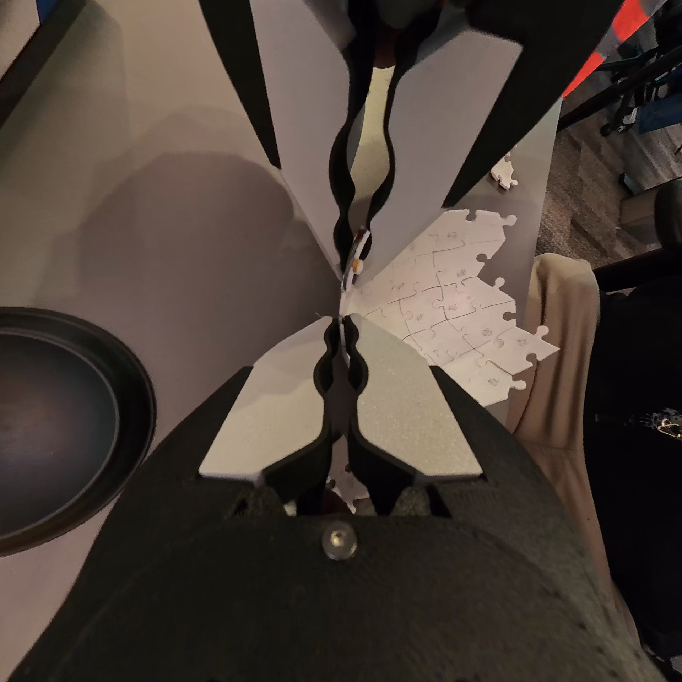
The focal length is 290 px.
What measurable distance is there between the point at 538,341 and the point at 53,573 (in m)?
0.254

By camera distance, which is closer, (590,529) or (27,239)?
(27,239)

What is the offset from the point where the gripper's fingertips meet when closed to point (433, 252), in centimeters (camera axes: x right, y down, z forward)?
(5.5, -4.2, 2.8)

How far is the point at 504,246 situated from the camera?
0.805 ft

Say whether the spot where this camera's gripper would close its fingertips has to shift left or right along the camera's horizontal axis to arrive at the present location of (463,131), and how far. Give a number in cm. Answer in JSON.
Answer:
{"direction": "right", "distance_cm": 3.2}

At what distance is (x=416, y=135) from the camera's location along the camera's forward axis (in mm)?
79

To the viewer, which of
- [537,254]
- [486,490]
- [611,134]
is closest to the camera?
[486,490]

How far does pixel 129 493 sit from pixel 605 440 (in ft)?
1.187

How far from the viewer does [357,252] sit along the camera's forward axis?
120 mm

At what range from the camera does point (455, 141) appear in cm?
7.9

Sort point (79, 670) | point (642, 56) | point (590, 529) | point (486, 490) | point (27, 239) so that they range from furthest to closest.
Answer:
1. point (642, 56)
2. point (590, 529)
3. point (27, 239)
4. point (486, 490)
5. point (79, 670)

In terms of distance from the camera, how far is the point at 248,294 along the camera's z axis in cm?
15.1

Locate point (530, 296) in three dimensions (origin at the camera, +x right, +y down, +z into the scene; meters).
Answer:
(0.217, -0.050, 0.326)

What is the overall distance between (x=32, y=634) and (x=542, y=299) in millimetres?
446

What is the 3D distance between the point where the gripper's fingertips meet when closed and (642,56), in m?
2.717

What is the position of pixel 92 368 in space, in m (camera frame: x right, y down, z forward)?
(-0.097, 0.011, 0.111)

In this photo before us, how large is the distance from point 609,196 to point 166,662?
2727mm

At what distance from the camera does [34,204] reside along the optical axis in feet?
0.382

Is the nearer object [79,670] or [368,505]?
[79,670]

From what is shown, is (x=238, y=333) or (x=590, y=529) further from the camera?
(x=590, y=529)

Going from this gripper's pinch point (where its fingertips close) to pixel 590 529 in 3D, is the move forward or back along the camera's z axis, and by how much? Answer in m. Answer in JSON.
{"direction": "forward", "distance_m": 0.129}

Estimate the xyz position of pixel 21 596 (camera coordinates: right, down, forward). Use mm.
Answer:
(-119, 95, 107)

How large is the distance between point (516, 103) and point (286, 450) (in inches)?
3.94

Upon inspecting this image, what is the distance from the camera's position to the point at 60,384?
0.107 metres

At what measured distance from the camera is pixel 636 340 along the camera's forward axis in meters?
0.273

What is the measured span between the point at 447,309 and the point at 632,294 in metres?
0.297

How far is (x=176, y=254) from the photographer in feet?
0.450
